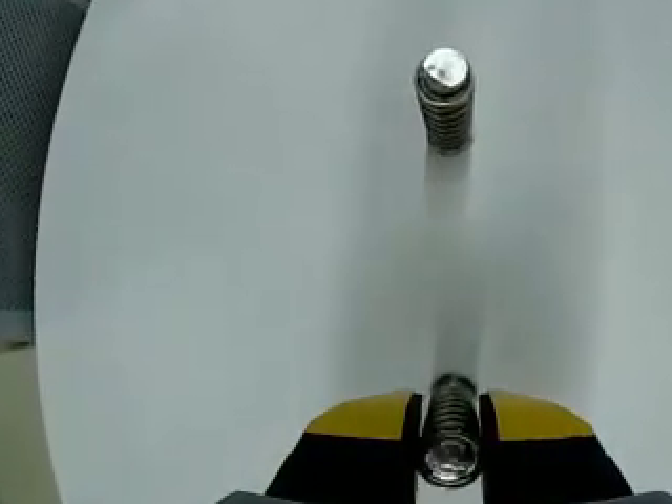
The Euclidean distance from the spot at pixel (605, 13) to the small spring @ (448, 460) measures 175mm.
The scene depth at the small spring @ (448, 460) is 98mm.
The camera is separated from the spot at pixel (484, 9) by 152mm.
The spot at pixel (307, 49) sits 172mm from the camera.
From the viewpoint of this photo, the spot at pixel (605, 13) is 138mm away.
From the viewpoint of this photo, the spot at pixel (481, 24) is 152mm away.
